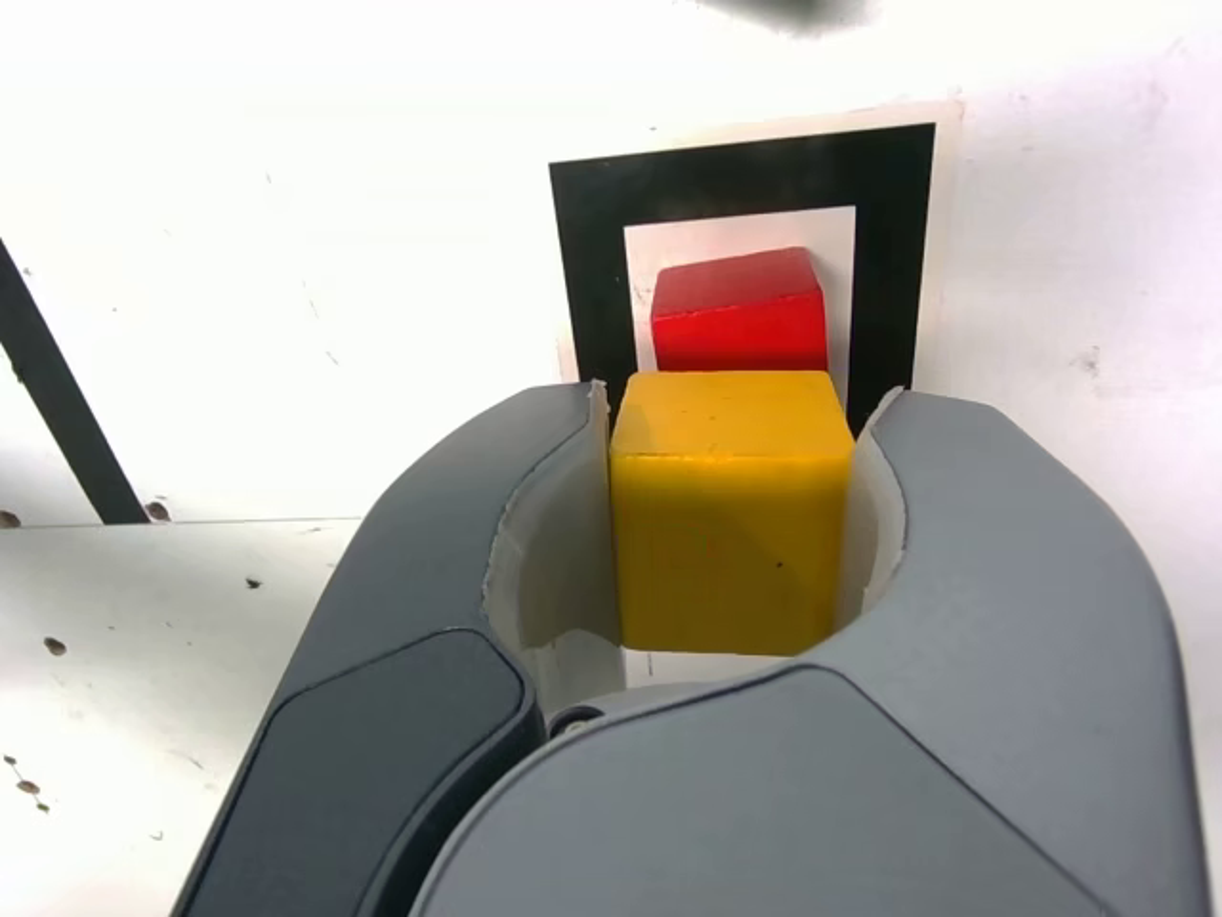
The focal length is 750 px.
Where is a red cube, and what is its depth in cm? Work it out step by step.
Pixel: (728, 314)
Endpoints: (652, 309), (823, 309)
Span in the image = 823 − 652 = 171 px
Actual span ≈ 3.9 cm
Depth = focal length × actual span / span in the image = 750 × 3.9 / 171 = 17.1 cm
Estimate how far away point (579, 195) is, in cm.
20.0
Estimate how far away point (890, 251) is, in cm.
19.8
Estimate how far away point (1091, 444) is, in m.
0.220
